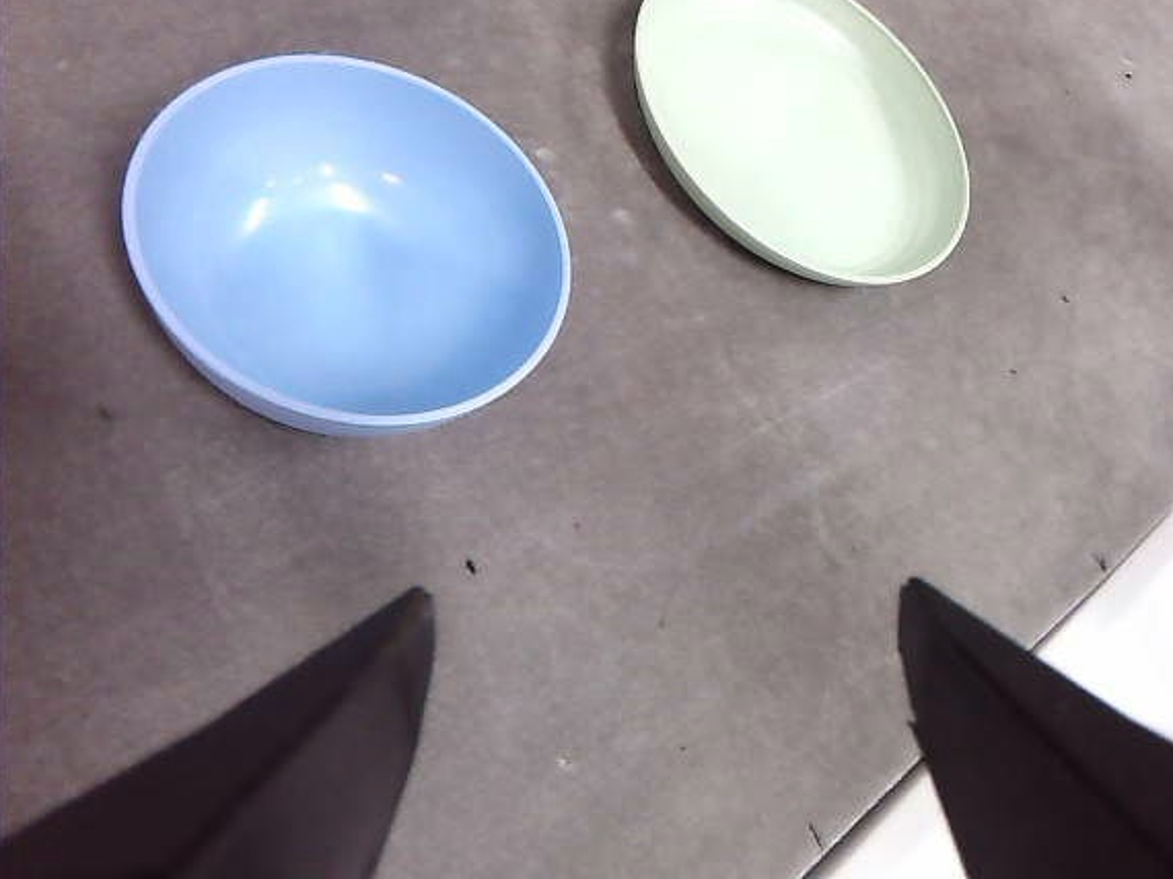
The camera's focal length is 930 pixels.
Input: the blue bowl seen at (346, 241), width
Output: 138 mm
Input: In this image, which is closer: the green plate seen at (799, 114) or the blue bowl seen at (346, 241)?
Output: the blue bowl
